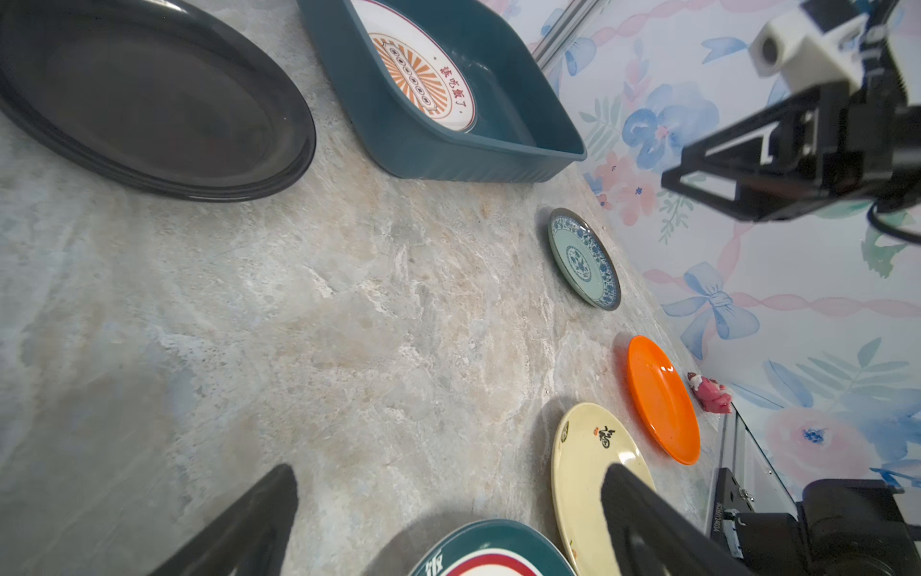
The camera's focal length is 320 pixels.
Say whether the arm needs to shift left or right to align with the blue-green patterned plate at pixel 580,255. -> right
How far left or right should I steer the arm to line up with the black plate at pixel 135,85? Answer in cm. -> left: 18.8 centimetres
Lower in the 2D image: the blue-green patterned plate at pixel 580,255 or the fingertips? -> the fingertips
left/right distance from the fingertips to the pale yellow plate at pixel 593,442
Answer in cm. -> right: 13.2 centimetres
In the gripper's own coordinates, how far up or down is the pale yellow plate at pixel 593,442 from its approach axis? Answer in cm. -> down: 16.8 centimetres
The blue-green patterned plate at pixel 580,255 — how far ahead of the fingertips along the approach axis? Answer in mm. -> 373 millimetres
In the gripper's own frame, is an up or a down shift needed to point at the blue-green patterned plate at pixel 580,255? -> down
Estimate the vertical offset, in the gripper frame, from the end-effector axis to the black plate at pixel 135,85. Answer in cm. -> up: 10.5 centimetres
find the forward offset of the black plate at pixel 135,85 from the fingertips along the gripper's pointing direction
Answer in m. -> 0.160 metres
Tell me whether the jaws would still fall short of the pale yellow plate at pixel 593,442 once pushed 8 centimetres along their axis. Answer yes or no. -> yes
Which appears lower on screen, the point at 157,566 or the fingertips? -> the point at 157,566
